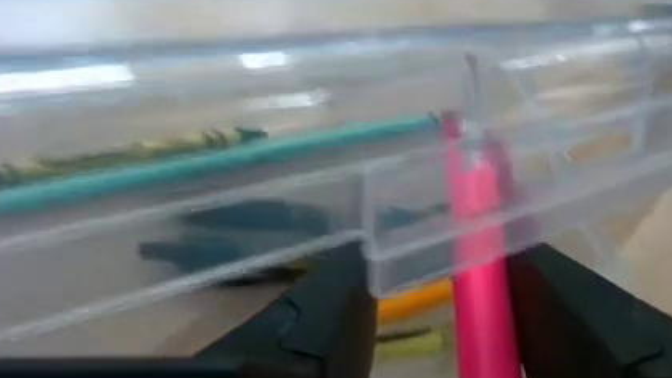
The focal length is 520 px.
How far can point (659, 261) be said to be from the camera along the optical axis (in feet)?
0.81

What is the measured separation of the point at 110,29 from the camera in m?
0.20

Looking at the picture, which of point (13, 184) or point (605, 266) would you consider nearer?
point (13, 184)

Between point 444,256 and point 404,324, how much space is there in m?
0.11

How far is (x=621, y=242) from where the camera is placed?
245 mm

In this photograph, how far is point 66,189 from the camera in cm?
17.0

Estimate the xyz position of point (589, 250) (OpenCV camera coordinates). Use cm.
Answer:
(12.0, 2.9, 23.6)

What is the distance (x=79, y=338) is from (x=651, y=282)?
0.795 ft

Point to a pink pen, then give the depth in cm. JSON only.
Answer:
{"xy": [478, 261], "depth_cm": 8.8}

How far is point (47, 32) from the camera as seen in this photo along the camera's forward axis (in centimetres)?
19.1

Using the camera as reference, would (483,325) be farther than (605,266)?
No

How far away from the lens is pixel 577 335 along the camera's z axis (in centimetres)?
6.9

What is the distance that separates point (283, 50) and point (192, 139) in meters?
0.06

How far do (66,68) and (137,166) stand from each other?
0.04 metres

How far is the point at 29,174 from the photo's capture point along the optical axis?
0.560 feet

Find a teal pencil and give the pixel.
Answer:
(204,156)

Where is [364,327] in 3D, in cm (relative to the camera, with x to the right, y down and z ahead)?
(0.5, 2.3, 8.9)

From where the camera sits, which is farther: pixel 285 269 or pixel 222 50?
pixel 222 50

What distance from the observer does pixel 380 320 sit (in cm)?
18.4
